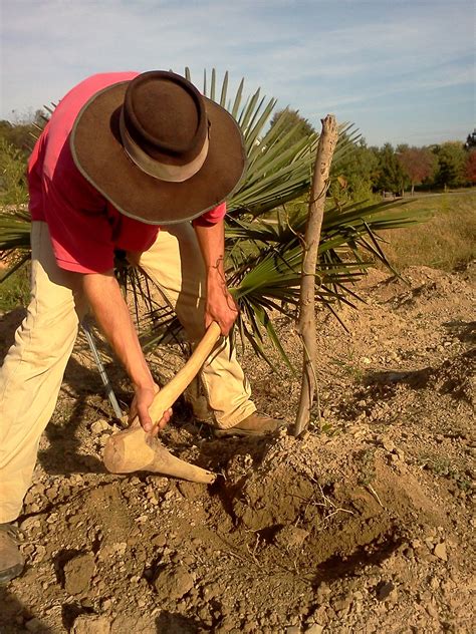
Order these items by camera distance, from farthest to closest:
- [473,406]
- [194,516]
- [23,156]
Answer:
[23,156] > [473,406] > [194,516]

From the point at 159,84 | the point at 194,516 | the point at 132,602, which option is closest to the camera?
the point at 159,84

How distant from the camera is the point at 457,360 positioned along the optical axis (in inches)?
146

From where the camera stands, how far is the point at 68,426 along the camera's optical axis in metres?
3.72

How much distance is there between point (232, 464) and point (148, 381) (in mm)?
641

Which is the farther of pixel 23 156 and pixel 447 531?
pixel 23 156

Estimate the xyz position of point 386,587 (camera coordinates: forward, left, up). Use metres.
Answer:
(2.01, -0.47, -0.86)

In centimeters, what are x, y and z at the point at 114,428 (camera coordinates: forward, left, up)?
(363, 70, -64)

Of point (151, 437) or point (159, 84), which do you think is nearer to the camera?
point (159, 84)

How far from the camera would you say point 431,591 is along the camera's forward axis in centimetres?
201

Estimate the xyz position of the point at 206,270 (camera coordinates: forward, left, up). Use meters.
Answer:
(2.68, 0.13, 0.20)

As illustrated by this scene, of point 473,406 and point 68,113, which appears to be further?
point 473,406

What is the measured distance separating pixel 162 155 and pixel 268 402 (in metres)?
2.37

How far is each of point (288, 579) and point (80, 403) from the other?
219cm

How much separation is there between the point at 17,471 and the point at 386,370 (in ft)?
9.28

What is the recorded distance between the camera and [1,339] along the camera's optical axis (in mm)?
5086

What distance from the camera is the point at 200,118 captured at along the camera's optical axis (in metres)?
1.83

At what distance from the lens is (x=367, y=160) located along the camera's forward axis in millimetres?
19250

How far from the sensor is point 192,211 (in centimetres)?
202

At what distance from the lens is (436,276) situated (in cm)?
735

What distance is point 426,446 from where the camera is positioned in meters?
2.79

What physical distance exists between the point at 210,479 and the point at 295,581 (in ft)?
2.05

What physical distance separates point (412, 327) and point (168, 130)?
424 centimetres
